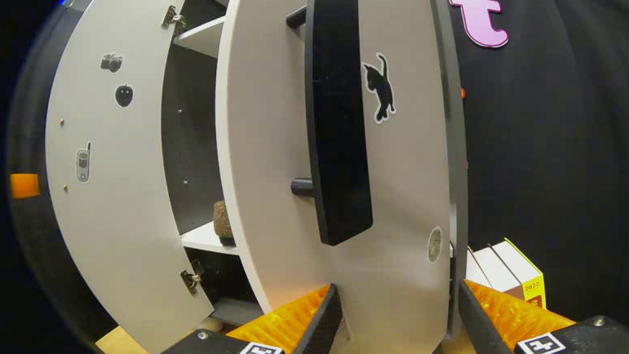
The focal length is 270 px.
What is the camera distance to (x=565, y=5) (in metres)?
0.424

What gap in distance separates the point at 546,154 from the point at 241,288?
1.026 m

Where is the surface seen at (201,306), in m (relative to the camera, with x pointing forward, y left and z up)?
(0.483, 0.279, -0.321)

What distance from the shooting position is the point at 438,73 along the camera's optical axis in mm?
267

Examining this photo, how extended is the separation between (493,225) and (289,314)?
0.829m

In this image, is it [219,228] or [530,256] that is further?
[530,256]

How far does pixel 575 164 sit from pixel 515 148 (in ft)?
0.835

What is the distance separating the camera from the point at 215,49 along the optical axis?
0.531 m

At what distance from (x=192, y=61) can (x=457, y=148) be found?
59.3 centimetres

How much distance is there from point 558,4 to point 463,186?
109.9 centimetres

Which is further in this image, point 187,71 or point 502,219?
point 502,219

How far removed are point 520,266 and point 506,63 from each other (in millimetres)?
740

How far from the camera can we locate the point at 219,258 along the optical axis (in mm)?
595

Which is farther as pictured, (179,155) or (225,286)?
(225,286)

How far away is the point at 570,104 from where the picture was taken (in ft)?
1.710

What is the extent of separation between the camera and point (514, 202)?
2.143 feet

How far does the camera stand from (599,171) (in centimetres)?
46.7

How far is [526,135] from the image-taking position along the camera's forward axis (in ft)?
2.013

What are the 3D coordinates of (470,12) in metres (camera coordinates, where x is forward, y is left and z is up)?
(0.615, -0.493, 0.665)

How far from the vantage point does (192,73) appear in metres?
0.525

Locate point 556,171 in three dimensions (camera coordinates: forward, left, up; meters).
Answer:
(0.575, -0.775, 0.008)
